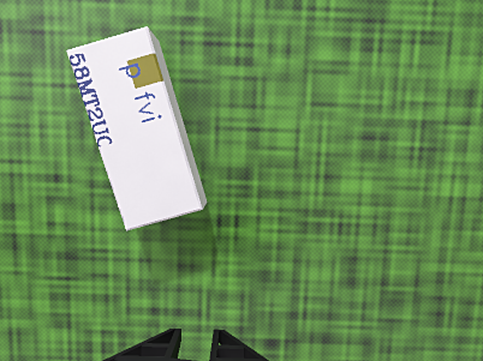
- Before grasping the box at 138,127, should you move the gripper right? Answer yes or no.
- no
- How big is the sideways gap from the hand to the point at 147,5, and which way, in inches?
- For the point at 147,5: 0.9 in left.
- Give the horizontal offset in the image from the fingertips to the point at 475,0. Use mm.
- 107 mm right or so.
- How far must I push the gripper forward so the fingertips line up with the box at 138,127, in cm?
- About 2.4 cm along the axis.
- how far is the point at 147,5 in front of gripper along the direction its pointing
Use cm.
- 4.6 cm in the pointing direction.
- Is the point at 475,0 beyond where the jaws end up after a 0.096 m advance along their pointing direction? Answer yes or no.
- no
